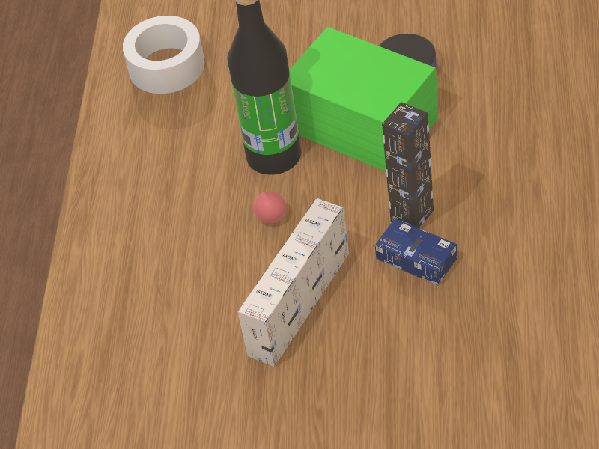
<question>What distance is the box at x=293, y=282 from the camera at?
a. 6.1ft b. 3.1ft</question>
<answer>a</answer>
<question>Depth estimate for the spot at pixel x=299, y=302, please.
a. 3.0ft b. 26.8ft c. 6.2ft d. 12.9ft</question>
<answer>c</answer>
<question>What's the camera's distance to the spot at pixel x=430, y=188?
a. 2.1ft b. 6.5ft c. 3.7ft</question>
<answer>b</answer>
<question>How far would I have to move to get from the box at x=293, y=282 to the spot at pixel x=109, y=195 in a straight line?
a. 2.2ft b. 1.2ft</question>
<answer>b</answer>
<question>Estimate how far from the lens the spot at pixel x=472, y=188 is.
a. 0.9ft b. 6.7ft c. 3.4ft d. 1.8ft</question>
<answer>b</answer>
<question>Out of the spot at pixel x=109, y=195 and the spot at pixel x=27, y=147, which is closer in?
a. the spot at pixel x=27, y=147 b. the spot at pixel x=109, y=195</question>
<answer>b</answer>
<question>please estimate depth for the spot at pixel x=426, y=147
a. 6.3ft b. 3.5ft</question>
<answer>a</answer>
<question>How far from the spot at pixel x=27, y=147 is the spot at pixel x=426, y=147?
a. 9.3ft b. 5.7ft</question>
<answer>b</answer>
